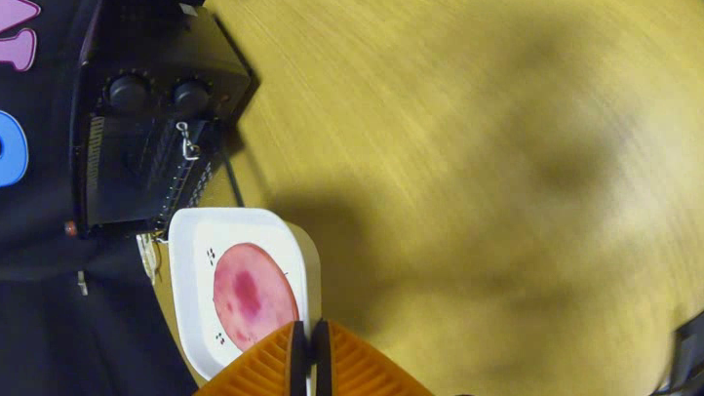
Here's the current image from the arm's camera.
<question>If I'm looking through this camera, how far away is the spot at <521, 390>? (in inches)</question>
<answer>Around 6.3 in.</answer>
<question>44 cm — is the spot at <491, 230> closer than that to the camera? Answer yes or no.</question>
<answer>Yes</answer>
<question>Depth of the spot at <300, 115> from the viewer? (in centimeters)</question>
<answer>It's about 27.5 cm away.</answer>
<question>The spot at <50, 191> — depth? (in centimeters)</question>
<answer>Depth: 56.3 cm.</answer>
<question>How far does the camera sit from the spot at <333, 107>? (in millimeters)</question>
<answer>Roughly 253 mm.</answer>
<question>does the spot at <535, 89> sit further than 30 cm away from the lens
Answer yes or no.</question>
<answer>No</answer>
